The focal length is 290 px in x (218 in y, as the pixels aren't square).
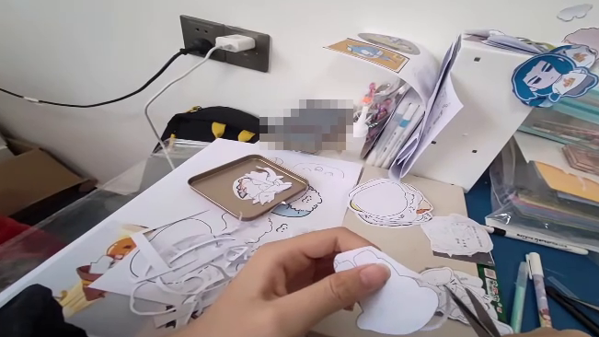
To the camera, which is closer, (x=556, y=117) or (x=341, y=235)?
(x=341, y=235)

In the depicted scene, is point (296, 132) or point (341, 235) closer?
point (341, 235)

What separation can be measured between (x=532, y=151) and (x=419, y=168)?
0.151 meters

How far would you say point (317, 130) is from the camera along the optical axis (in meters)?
0.416

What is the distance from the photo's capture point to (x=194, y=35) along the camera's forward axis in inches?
22.16

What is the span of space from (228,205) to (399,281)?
0.740 feet

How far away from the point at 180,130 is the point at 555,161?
2.219ft

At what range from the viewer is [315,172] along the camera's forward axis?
14.91 inches

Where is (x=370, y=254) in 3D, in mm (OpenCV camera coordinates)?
(36, 58, 145)

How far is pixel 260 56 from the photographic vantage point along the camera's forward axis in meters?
0.548

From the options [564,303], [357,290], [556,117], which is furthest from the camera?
[556,117]

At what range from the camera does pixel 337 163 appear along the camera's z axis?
0.396 m

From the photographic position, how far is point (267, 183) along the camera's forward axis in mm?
359

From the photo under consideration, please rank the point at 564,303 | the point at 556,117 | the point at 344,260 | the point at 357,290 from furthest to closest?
the point at 556,117
the point at 564,303
the point at 344,260
the point at 357,290

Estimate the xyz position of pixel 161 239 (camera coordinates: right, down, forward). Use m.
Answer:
(-0.118, 0.083, 0.283)

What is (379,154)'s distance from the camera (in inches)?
15.25

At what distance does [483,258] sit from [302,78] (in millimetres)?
478

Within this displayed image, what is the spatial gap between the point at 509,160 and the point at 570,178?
7.1 centimetres

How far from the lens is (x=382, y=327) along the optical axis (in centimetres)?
13.8

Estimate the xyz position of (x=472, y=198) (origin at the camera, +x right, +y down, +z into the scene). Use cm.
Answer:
(23.1, 5.4, 35.9)

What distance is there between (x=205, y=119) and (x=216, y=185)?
34.8cm

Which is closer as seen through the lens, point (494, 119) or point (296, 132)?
point (494, 119)

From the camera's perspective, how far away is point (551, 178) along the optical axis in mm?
287
